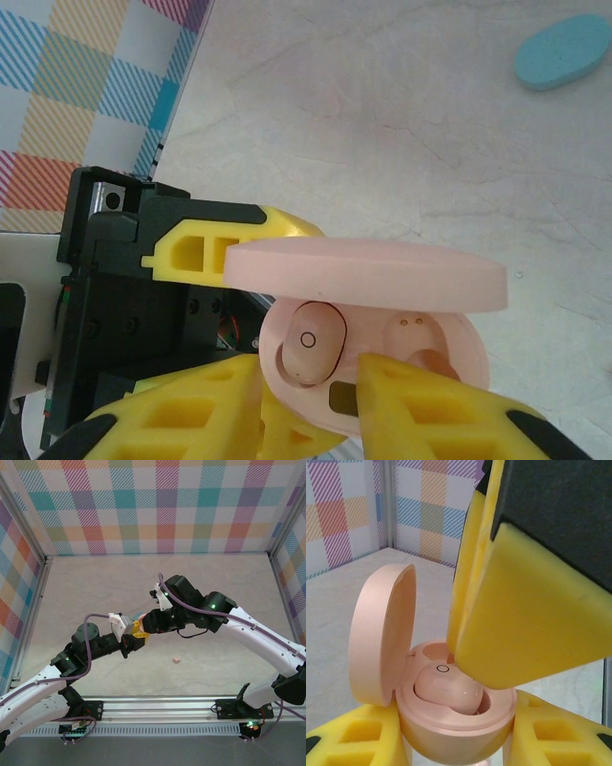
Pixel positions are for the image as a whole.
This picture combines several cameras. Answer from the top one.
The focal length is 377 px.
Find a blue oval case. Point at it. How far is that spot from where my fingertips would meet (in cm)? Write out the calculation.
Where the fingertips would meet: pixel (307, 373), depth ≈ 9.3 cm
Blue oval case: pixel (565, 53), depth ≈ 27.1 cm
Ahead = object depth - fingertip depth = 27.1 - 9.3 = 17.8 cm
Right of the fingertips ≈ 19.0 cm
Down from the fingertips ≈ -16.4 cm
Straight-line distance = sqrt(ahead^2 + right^2 + down^2) = sqrt(17.8^2 + 19.0^2 + (-16.4)^2) = 30.8 cm
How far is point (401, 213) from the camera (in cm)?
36.2
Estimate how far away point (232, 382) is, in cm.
7.4
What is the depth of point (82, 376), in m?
0.12
